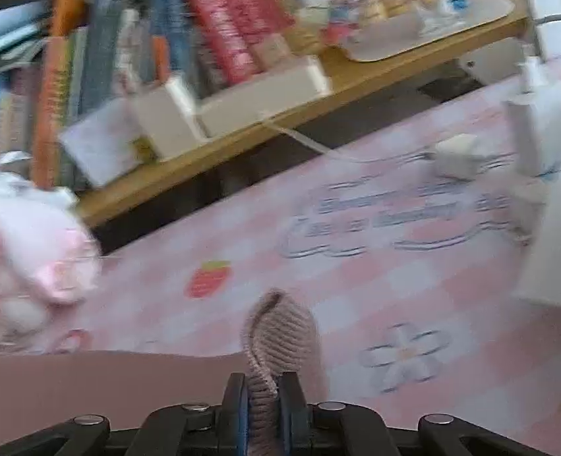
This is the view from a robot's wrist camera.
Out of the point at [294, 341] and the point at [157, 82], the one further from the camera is the point at [157, 82].
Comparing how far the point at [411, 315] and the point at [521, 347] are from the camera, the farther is the point at [411, 315].
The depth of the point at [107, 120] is 474 mm.
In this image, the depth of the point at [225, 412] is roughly 97 mm.
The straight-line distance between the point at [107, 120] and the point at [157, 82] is 69 mm.
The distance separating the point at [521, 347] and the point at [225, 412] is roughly 173 mm.
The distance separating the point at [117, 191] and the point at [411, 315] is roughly 343 mm.
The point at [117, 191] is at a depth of 488 mm.
